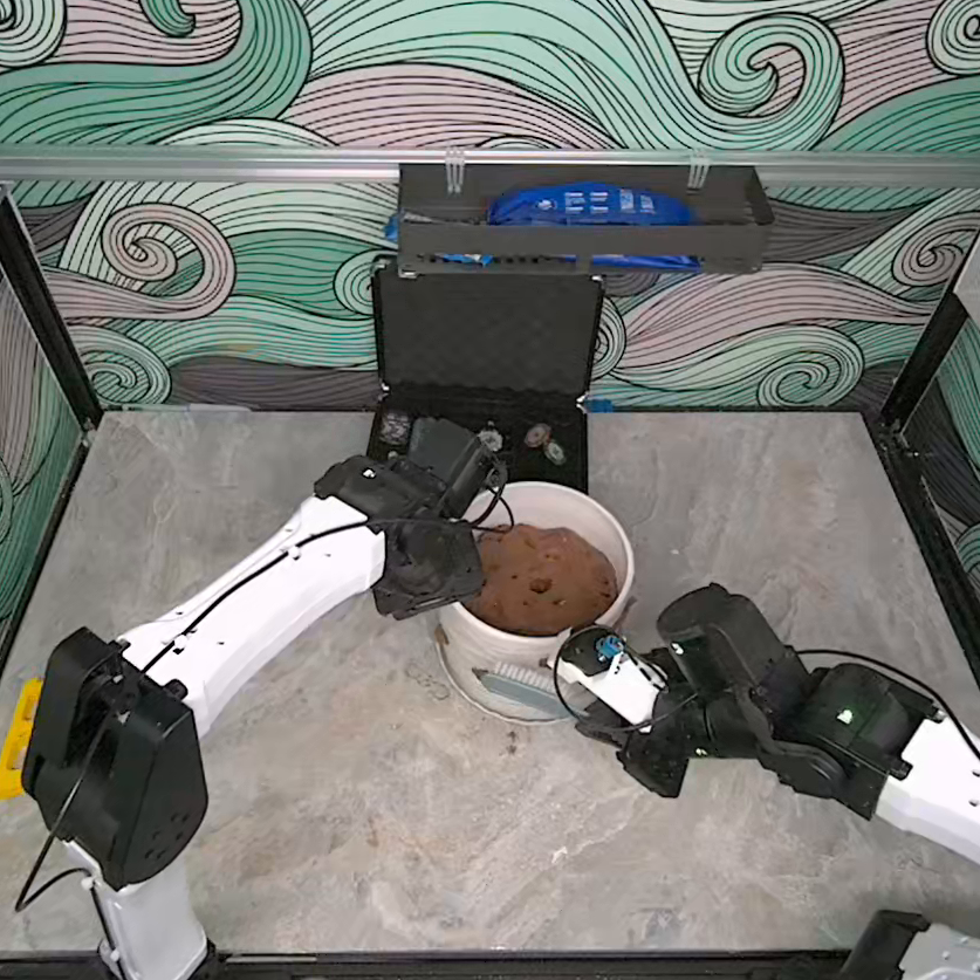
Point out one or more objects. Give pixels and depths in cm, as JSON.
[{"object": "green white scrub brush", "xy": [521, 678], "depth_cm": 75.0}, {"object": "black poker chip case", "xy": [509, 356], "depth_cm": 115.2}, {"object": "blue object on shelf", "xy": [518, 208], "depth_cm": 94.6}, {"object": "brown mud filling", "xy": [546, 581], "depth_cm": 92.0}]
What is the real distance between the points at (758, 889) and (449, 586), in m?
0.43
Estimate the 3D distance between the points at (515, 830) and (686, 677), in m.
0.35
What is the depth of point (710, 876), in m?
0.83
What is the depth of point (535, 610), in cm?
87.8
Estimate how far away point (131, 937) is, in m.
0.56
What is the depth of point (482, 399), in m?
1.20
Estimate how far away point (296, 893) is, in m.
0.82
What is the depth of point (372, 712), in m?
0.94
